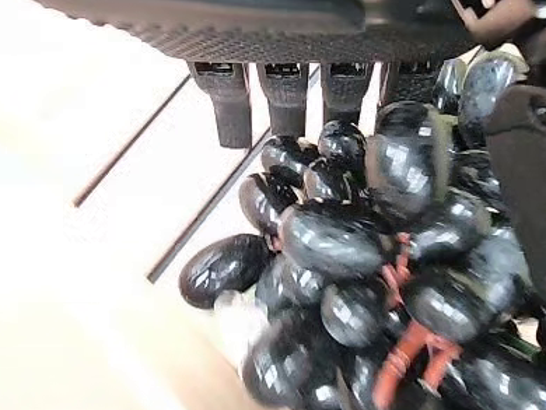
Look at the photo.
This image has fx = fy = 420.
<question>Say the depth of point (543, 195). (Unit: m) Reply in plain English.</question>
<answer>The camera sees point (543, 195) at a depth of 0.059 metres.</answer>
<question>how much deeper in the frame is point (224, 74) than point (494, 309)
(Unit: m) Reply in plain English.</question>
<answer>Subtracting the depth of point (494, 309) from that of point (224, 74) gives 0.042 metres.</answer>
<question>How far back from the lens is point (452, 38) (m)? Reply in plain English.</question>
<answer>Measured from the camera, point (452, 38) is 0.068 metres away.</answer>
<question>Compute the depth of point (451, 364) in camera coordinates. (Unit: m) Reply in plain English.</question>
<answer>From the viewpoint of this photo, point (451, 364) is 0.080 metres away.</answer>
<question>distance camera point (464, 356)
(Unit: m) Reply in plain English.</question>
<answer>The distance from the camera to point (464, 356) is 0.079 metres.</answer>
<question>What depth does the camera see point (524, 225) at (m)? Reply in plain English.</question>
<answer>The camera sees point (524, 225) at a depth of 0.068 metres.</answer>
